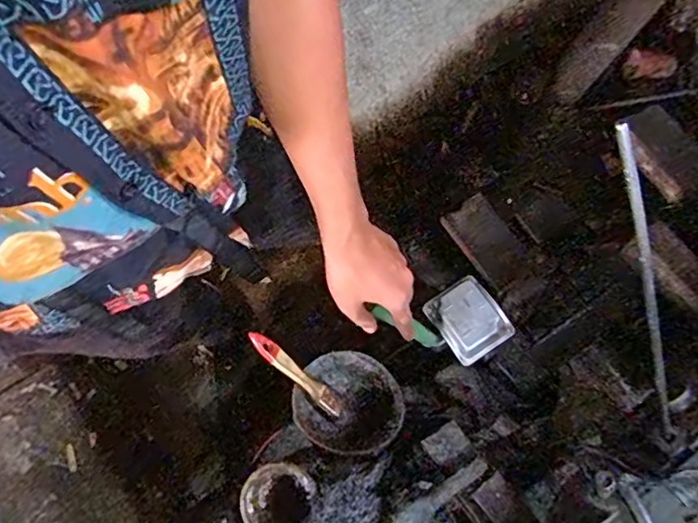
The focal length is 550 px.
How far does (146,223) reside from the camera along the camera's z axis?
35.7 cm

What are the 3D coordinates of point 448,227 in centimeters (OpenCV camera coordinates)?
(21.0, -7.2, 116.7)

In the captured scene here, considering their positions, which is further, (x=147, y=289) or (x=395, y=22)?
(x=395, y=22)

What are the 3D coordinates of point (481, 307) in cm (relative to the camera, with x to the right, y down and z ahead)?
(14.8, 5.2, 62.2)

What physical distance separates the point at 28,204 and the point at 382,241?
313mm

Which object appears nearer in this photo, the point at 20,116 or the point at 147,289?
the point at 20,116

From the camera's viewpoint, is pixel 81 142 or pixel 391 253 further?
pixel 391 253

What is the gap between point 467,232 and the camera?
1149 mm

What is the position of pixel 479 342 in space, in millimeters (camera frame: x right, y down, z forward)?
(145, 89, 614)

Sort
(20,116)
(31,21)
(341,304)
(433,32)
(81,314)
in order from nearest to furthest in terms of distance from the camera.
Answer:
(31,21) < (20,116) < (81,314) < (341,304) < (433,32)

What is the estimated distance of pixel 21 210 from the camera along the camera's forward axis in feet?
0.901

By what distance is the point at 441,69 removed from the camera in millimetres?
1284

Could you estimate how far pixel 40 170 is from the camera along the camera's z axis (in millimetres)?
265

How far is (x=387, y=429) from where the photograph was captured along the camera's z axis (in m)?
0.625

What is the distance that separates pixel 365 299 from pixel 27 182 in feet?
1.061

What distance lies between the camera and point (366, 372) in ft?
2.136

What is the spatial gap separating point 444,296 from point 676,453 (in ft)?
0.873

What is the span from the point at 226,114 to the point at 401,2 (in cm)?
71.6

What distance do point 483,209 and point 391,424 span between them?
639 millimetres

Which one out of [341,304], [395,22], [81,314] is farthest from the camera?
[395,22]

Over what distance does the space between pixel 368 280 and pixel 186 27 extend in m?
0.283

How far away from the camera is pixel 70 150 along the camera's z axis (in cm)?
27.4

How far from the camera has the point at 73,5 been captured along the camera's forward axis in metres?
0.217
